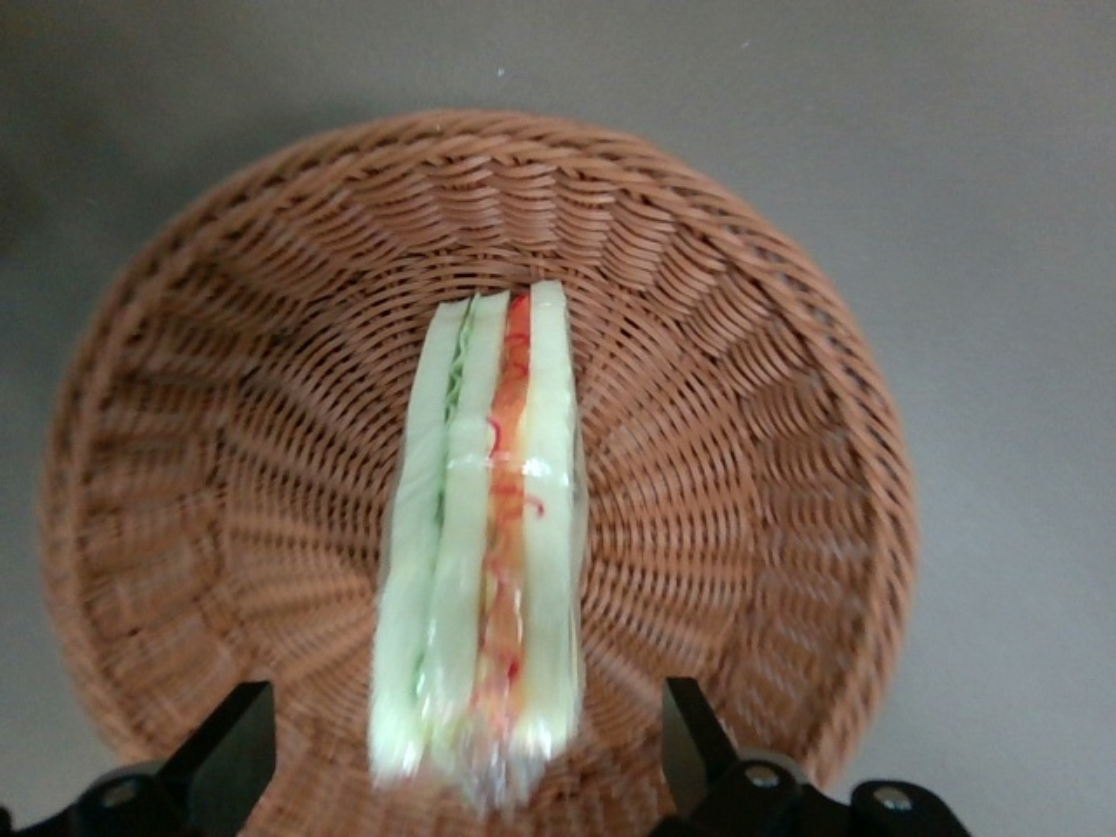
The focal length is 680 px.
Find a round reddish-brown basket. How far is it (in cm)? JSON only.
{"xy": [766, 435], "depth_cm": 25.7}
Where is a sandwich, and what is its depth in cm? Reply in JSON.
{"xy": [487, 558], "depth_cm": 17.4}
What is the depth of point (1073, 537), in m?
0.284
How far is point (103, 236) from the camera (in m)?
0.265
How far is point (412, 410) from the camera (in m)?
0.207
